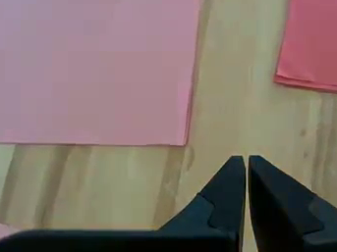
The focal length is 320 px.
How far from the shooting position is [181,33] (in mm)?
279

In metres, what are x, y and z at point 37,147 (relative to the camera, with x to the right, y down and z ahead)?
(-0.122, 0.020, 0.318)

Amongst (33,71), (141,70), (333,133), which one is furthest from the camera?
(33,71)

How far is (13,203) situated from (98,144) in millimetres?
101

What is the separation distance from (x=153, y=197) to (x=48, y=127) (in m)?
0.131

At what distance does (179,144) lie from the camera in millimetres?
254

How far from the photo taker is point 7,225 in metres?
0.310

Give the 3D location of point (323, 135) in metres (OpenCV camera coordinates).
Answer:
(0.108, 0.007, 0.208)

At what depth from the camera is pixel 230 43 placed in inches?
10.06

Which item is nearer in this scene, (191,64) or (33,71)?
(191,64)

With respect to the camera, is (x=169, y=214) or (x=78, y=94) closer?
(x=169, y=214)

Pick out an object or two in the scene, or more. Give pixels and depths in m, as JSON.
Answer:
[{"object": "pink sheet", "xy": [82, 50], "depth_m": 0.323}]

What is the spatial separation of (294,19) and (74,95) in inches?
8.17

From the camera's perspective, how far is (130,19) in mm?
306

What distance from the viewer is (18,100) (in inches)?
13.56

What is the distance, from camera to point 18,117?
1.109 feet

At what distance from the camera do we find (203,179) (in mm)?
240

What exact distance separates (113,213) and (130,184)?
2.7cm
